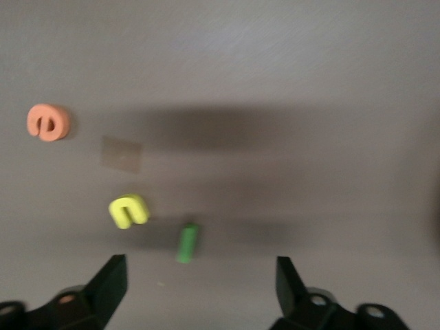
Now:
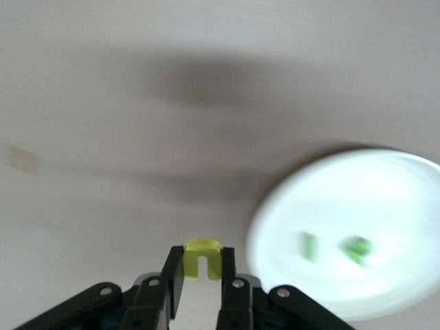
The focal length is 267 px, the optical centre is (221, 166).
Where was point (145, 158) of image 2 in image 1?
[283, 121]
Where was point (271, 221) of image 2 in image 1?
out of view
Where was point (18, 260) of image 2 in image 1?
hidden
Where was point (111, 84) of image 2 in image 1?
[235, 21]
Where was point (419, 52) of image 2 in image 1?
out of view
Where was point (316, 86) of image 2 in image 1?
out of view
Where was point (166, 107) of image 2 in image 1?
[311, 39]
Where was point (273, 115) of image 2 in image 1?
out of view
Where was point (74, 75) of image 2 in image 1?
[187, 20]
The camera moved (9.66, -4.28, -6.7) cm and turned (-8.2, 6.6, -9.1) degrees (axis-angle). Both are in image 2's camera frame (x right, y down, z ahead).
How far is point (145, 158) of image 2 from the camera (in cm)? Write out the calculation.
In image 1: (283, 121)
Lens distortion: small
Corrected for the turn = (283, 121) rotated by (8.2, -6.6, 9.1) degrees = (262, 90)
Disparity in x = 262 - 145 = 117 px
Pixels from centre = 262 - 221 = 41 px
Depth = (focal length × move right - pixels from centre × move ahead) / disparity = (267 × 9.66 - 41 × (-6.7)) / 117 = (2579.22 - (-274.7)) / 117 = 2853.92 / 117 = 24.4 cm
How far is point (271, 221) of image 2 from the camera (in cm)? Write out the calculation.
In image 1: out of view, so can't triangulate
Depth ≈ 25.6 cm
